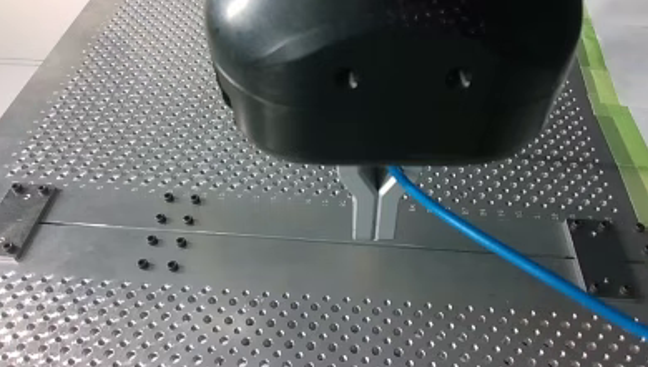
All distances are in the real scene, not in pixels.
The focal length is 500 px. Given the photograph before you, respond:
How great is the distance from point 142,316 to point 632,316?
1.550ft

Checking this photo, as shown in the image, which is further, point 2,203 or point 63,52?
point 63,52

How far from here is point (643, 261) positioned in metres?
0.523

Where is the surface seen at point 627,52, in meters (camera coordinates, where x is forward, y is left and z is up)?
(0.792, -0.477, 0.207)

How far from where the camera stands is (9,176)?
60.2cm

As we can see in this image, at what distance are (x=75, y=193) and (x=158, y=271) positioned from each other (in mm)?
156

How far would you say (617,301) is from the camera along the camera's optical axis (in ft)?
1.605

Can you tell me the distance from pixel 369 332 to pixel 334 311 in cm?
4.1

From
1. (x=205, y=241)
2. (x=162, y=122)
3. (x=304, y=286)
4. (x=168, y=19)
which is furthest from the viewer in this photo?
(x=168, y=19)

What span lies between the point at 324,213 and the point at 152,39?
1.438ft

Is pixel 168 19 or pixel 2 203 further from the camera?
pixel 168 19

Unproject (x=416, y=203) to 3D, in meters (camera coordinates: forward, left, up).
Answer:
(0.577, -0.106, -0.023)

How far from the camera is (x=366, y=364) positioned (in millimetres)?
448

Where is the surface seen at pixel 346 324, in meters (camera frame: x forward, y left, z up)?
(0.474, -0.021, -0.134)

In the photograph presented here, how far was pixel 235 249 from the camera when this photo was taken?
53.3cm

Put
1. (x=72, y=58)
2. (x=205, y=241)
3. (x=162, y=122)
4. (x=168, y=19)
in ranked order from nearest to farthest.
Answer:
(x=205, y=241), (x=162, y=122), (x=72, y=58), (x=168, y=19)

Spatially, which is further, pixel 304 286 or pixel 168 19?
pixel 168 19

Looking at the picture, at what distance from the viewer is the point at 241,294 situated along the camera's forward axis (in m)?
0.495

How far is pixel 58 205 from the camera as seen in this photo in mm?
574

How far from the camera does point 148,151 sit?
0.632 meters

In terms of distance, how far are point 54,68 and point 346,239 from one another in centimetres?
51.1

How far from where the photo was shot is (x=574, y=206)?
22.58 inches
